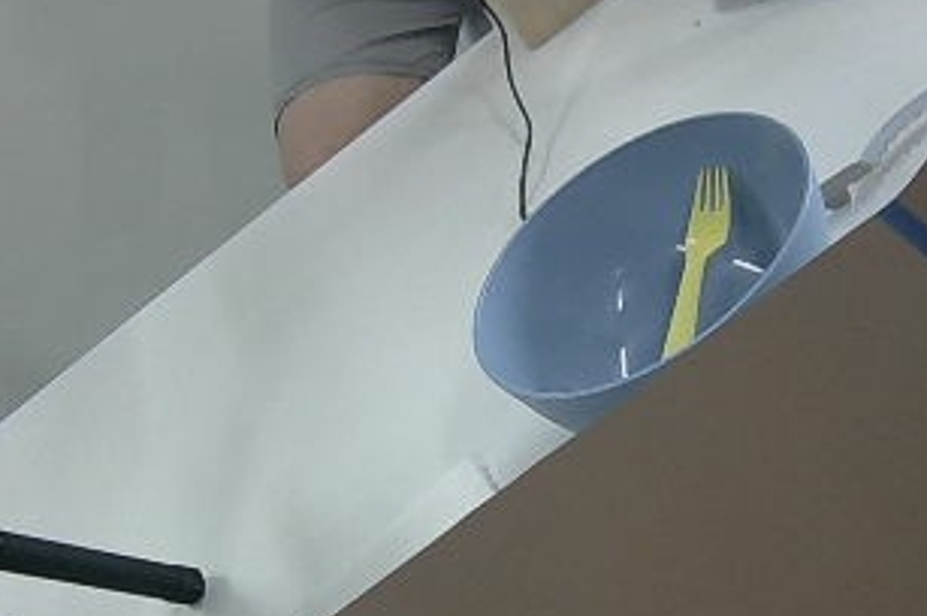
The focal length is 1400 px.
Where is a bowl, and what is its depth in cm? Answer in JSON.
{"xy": [578, 297], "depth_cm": 78.2}
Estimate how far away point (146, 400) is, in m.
1.154
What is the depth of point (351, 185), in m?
1.183
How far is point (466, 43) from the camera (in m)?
1.315
